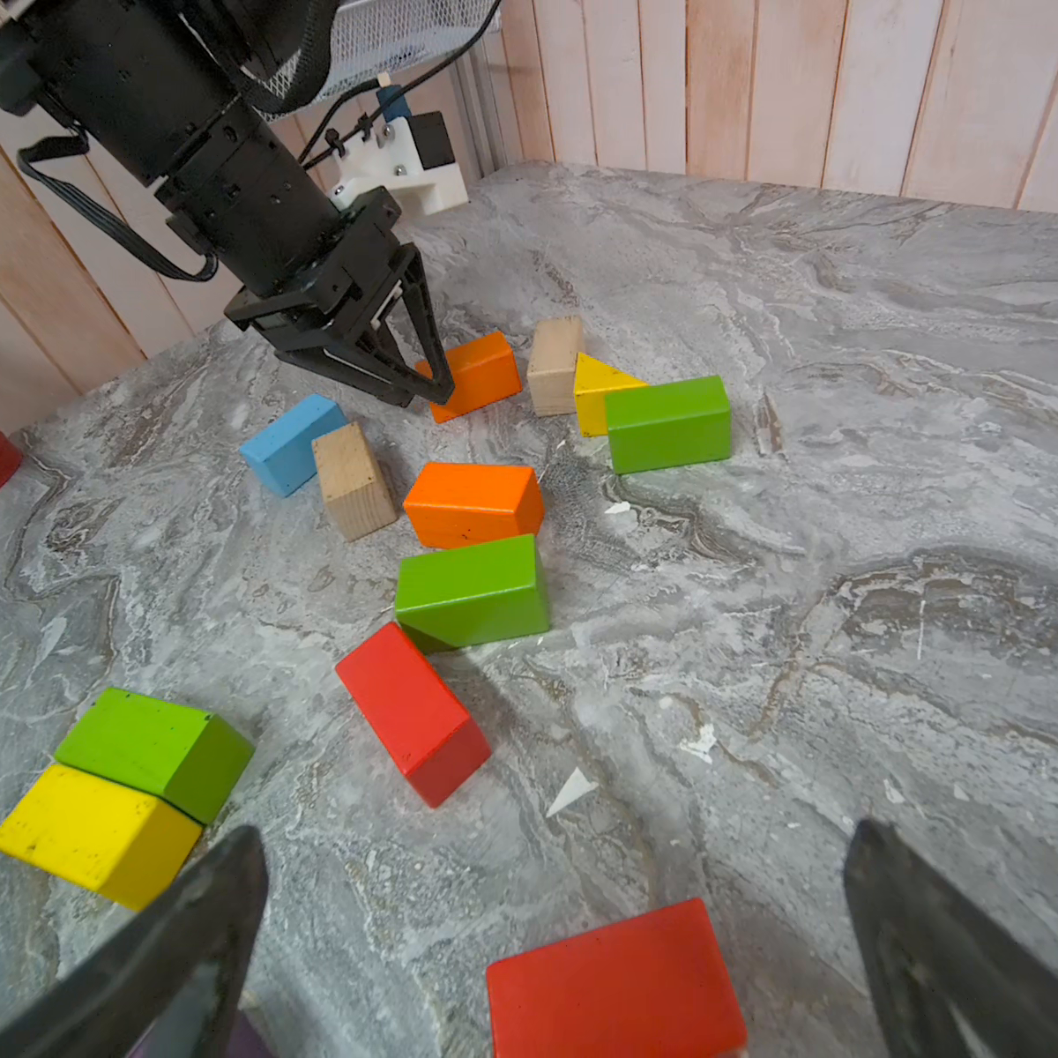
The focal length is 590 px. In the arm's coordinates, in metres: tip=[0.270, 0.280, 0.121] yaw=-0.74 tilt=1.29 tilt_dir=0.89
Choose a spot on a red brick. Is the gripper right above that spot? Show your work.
Red brick: at (614, 980)
Where the gripper would land: (624, 981)
Error right in the picture ≈ -0.002 m
Error up in the picture ≈ 0.001 m
Picture right, in the arm's axes = (cos(yaw), sin(yaw)) = (cos(-0.74), sin(-0.74)) = (0.738, -0.674)
Picture up, in the arm's axes = (-sin(yaw), cos(yaw)) = (0.674, 0.738)
Move = error right × picture right + error up × picture up = -0.002 × (0.738, -0.674) + 0.001 × (0.674, 0.738) = (-0.001, 0.002) m
New position = tip + move = (0.270, 0.280) + (-0.001, 0.002) = (0.269, 0.282) m
Length of the move = √((-0.001)² + 0.002²) = 0.002 m
Lined up (within 0.02 m)? 0.002 < 0.02, so yes
